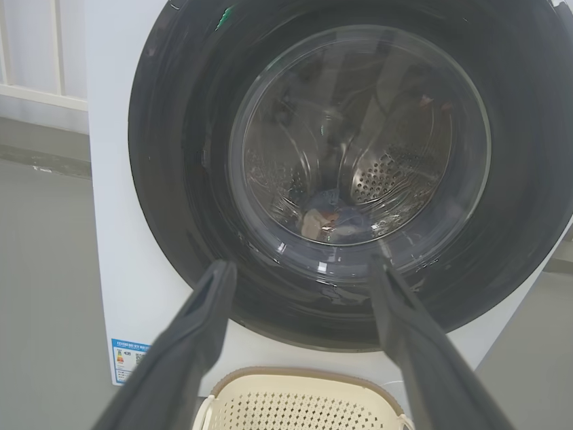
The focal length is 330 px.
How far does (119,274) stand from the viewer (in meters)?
0.45

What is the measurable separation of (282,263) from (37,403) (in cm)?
46.6

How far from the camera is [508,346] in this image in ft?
2.67

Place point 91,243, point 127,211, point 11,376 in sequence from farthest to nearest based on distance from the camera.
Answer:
1. point 91,243
2. point 11,376
3. point 127,211

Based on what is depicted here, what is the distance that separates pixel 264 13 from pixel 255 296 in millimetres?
303

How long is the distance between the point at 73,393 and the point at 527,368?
0.95 m

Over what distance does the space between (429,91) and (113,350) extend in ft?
1.86

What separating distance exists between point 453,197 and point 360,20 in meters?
0.23

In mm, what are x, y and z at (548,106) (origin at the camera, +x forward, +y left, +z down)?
(292, -250, -104)

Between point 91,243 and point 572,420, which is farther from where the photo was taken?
point 91,243

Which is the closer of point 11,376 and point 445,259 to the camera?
point 445,259

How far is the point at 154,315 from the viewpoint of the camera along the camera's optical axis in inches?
19.06

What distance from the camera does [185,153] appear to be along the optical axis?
1.150 feet

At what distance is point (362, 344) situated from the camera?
16.81 inches

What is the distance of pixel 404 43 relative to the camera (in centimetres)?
30.8

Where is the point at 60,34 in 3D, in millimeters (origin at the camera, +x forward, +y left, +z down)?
(946, 642, -514)

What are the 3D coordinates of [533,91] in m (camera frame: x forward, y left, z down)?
(0.290, -0.233, -0.117)

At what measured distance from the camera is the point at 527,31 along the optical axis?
0.858ft

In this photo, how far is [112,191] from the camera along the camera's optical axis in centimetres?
40.3

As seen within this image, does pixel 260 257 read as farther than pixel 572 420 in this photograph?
No

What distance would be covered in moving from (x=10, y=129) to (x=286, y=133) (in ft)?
3.87

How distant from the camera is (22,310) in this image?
0.68m

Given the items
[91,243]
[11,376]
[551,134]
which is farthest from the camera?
[91,243]
